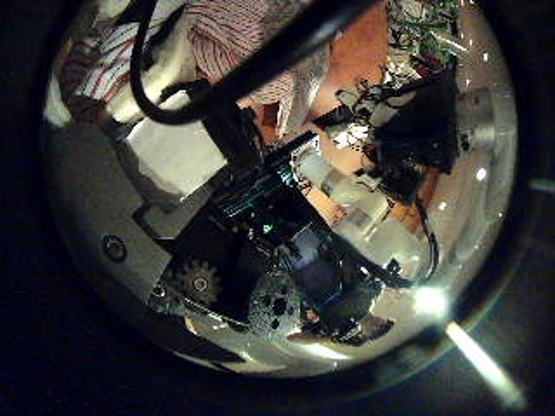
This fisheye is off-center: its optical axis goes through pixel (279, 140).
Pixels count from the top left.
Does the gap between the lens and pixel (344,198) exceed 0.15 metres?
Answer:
yes
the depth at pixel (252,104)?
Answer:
0.228 metres
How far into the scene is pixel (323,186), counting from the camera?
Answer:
0.379 metres
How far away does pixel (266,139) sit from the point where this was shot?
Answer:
0.282 metres
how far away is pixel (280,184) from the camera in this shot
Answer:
0.477 metres
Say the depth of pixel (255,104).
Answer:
0.233 metres
